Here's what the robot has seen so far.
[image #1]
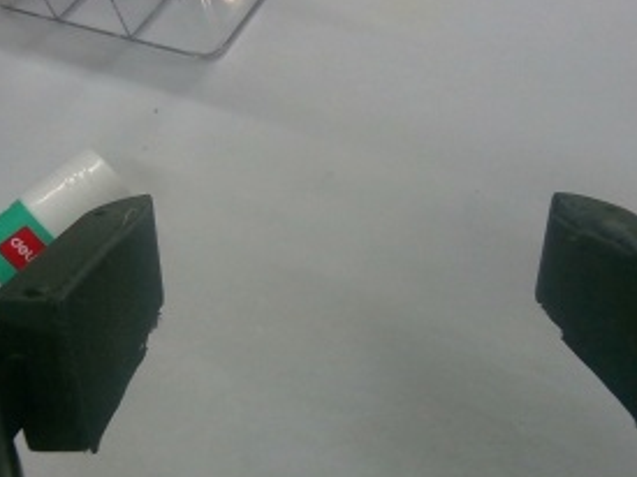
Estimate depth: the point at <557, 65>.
Roughly 0.192 m.

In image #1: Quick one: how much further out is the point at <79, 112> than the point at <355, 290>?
It's 0.047 m deeper.

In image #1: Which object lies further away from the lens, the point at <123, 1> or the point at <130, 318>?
My answer is the point at <123, 1>.

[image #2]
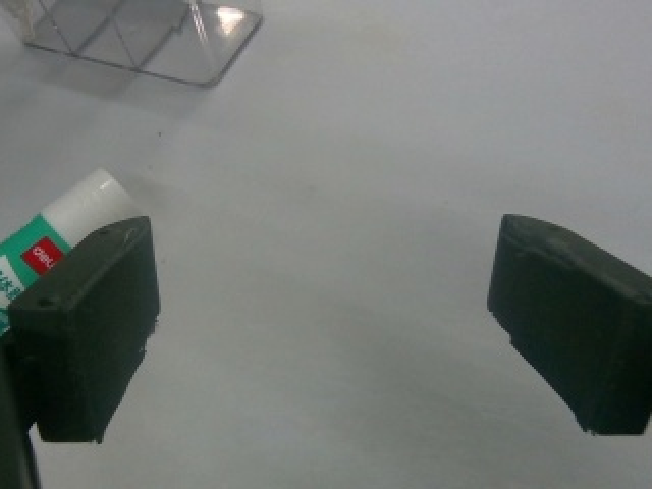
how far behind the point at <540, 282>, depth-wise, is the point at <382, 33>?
The point at <382, 33> sits 0.132 m further back.

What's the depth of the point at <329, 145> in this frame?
0.183 m or so.

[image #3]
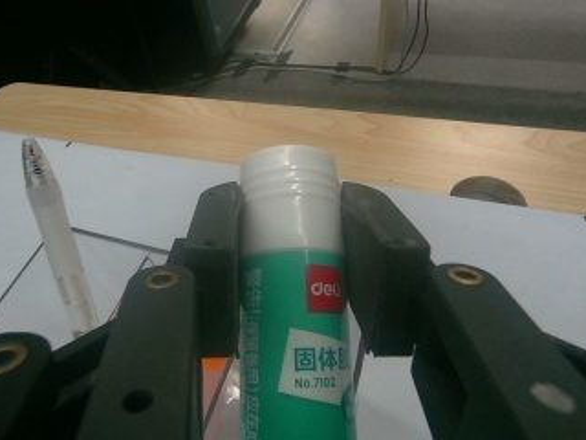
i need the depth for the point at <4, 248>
0.284 m or so.

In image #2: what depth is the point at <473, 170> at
It's 0.173 m away.

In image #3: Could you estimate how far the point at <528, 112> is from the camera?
1.308 m or so.

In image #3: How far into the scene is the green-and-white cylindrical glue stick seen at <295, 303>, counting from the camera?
Depth: 0.088 m.

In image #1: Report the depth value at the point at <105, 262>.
The depth is 0.078 m.

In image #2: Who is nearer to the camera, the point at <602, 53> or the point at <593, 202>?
That would be the point at <593, 202>.

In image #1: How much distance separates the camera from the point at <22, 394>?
Roughly 0.069 m.

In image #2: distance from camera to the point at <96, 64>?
Close to 0.218 m.

